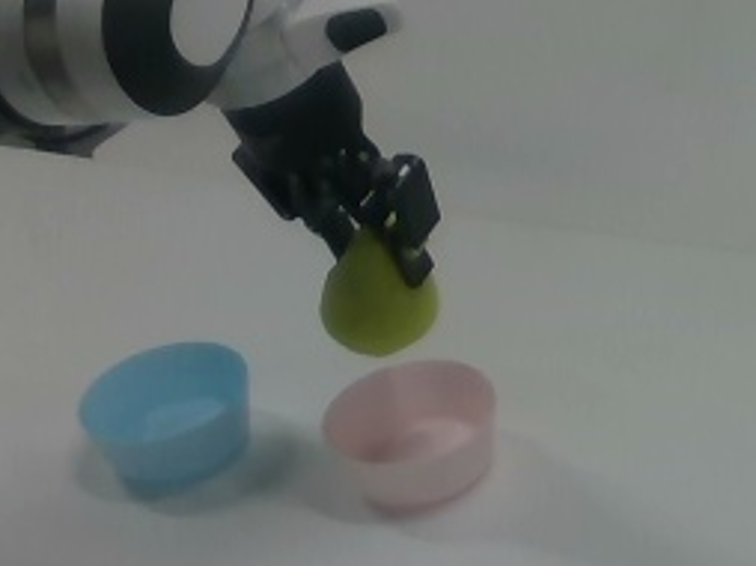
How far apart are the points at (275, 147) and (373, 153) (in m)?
0.062
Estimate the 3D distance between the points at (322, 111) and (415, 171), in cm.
6.6
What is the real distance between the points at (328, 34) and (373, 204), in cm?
13.5
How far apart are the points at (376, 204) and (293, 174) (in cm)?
5.3
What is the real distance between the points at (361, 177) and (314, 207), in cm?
7.0
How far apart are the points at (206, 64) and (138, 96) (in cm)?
3.9
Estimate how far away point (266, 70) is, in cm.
100.0
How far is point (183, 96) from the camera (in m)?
0.908
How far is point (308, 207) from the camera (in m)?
1.126
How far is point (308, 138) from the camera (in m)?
1.045
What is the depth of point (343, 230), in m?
1.171
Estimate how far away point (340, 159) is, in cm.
107.0
